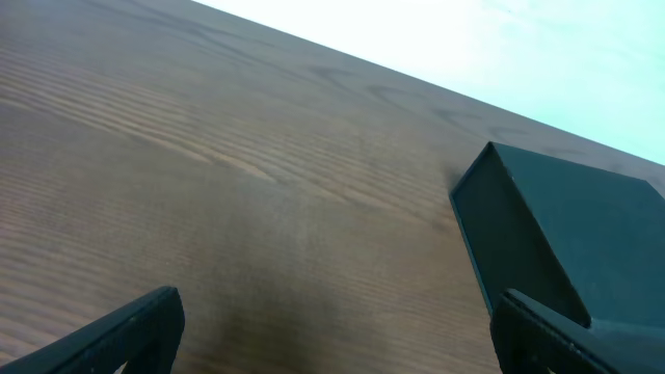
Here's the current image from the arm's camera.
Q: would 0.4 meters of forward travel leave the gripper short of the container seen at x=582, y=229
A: nope
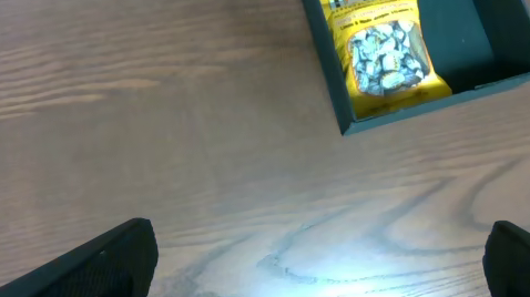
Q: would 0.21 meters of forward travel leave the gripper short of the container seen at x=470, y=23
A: yep
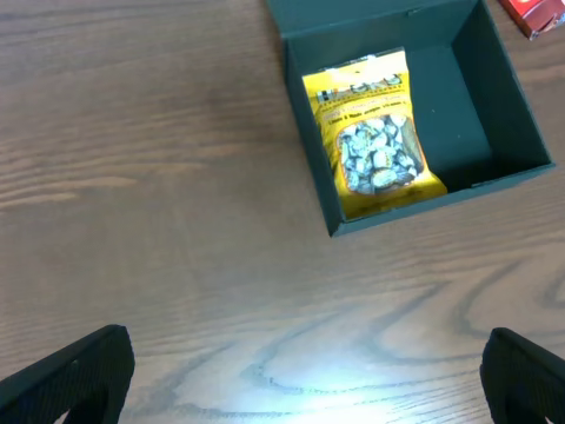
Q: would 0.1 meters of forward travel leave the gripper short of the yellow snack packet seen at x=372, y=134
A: yep
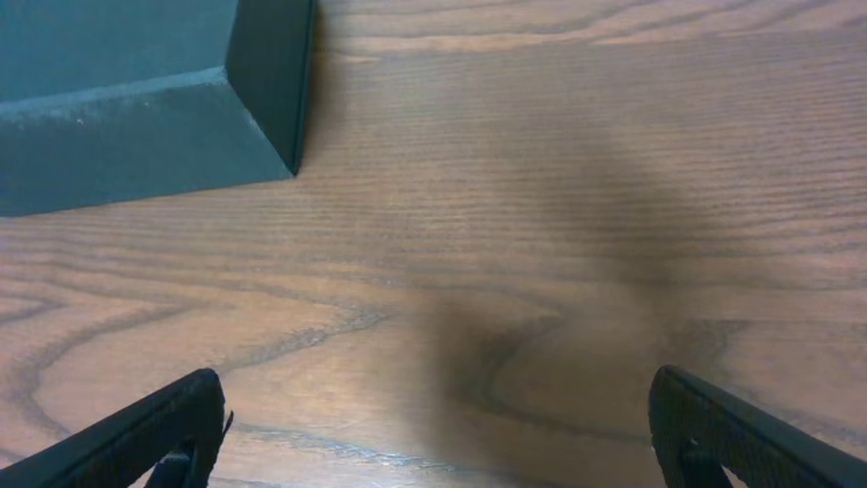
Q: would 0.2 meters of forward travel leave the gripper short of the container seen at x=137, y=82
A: nope
